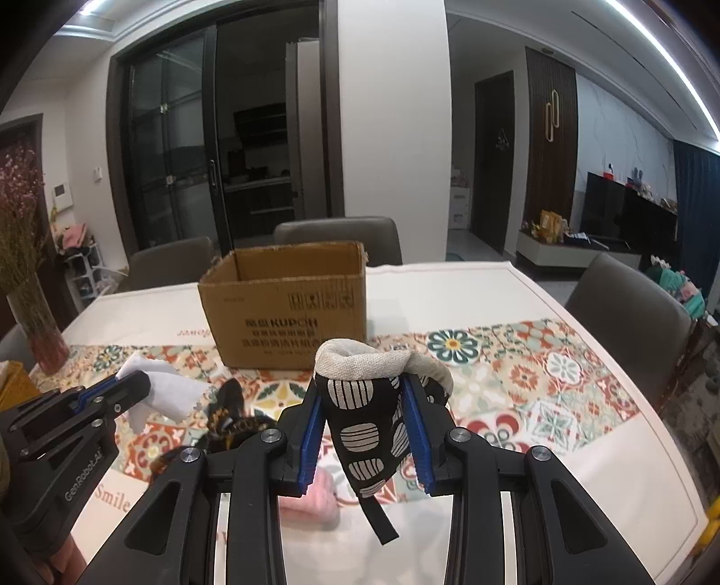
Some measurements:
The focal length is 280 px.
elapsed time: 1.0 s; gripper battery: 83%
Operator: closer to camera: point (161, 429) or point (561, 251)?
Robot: point (161, 429)
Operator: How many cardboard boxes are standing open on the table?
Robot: There is one open cardboard box on the table.
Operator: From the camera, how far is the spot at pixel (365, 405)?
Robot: About 10.3 centimetres.
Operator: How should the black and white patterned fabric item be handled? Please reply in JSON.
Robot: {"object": "black and white patterned fabric item", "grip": "gentle pinch on the cloth", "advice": "move it slowly and keep the dangling strap from snagging"}
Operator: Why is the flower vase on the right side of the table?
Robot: It's actually on the left side.
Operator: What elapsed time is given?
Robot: The elapsed time given is 1.0 s.
